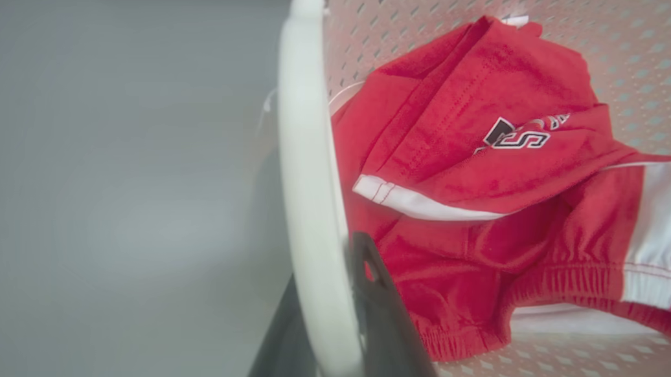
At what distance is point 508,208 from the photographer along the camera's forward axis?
0.168m

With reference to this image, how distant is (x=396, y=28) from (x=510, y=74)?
71 mm

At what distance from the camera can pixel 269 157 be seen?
0.743 ft

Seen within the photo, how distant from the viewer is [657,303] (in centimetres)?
12.5

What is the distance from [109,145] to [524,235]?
0.262 meters

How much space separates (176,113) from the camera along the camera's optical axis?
0.219 meters

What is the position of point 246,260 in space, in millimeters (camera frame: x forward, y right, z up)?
(217, -61, -50)

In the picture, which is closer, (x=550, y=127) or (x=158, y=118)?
(x=550, y=127)

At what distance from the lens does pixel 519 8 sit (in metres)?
0.202

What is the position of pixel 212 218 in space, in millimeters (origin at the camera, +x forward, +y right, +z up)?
(216, -83, -21)

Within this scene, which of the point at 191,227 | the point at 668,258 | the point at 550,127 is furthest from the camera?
the point at 191,227

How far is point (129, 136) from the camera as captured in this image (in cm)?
21.2

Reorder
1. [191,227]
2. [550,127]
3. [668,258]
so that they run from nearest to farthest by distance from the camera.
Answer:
[668,258] → [550,127] → [191,227]

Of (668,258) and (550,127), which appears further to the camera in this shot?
(550,127)

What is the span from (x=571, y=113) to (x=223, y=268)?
24.1 centimetres

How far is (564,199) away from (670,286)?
6.0cm

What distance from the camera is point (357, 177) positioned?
7.72 inches

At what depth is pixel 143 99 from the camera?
0.216m

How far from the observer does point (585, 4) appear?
0.688 ft

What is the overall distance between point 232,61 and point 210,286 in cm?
15.6

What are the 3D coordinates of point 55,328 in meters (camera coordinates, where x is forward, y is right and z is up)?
(0.192, -0.178, -0.089)

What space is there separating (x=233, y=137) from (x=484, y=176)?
16.3 cm
